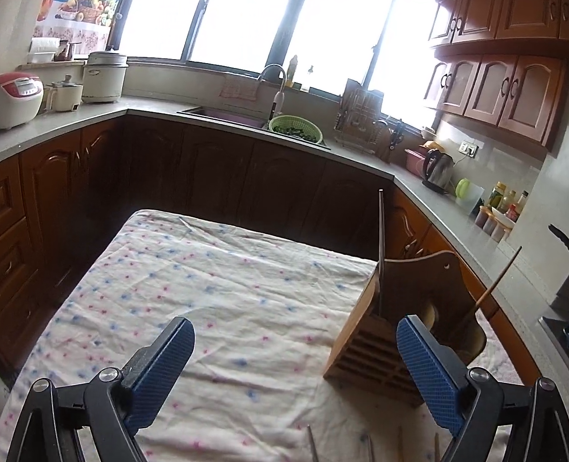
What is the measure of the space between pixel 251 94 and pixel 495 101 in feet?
4.718

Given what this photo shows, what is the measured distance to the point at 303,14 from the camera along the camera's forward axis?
60.31 inches

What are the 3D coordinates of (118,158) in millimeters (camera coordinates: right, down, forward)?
(-893, -399, 1246)

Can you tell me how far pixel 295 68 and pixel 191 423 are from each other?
1.845 m

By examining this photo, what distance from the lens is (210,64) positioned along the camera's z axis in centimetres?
168.9

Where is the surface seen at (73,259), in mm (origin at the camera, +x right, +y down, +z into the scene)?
(-1008, 122, 1022)

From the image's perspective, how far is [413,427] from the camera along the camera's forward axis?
24.9 centimetres

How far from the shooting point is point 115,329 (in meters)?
0.266

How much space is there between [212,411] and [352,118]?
1657mm

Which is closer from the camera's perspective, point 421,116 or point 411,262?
point 411,262

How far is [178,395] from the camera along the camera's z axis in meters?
0.228

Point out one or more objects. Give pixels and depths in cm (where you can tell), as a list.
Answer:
- green colander (295, 126): 156.1 cm
- grey counter (61, 124)
- flowered cloth (216, 306): 35.1 cm
- wooden chopstick (490, 288)
- kettle (437, 169): 134.8 cm
- dark metal chopstick (380, 243)

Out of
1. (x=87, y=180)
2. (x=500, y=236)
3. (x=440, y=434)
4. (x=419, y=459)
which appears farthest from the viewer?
(x=87, y=180)

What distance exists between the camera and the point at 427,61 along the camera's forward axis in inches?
62.08

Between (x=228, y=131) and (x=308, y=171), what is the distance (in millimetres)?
437

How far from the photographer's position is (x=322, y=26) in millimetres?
1575

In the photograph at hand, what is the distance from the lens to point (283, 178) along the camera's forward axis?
1.344 meters

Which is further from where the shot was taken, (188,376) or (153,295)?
(153,295)
